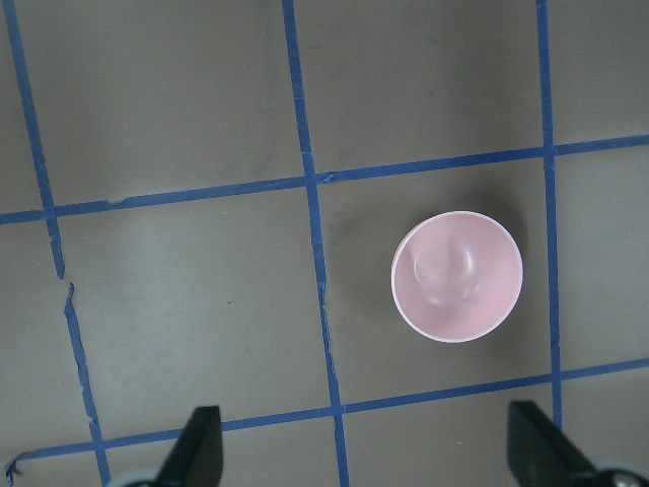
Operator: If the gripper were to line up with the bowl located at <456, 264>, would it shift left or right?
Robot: Right.
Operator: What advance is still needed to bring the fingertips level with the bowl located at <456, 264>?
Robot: 31.4 centimetres.
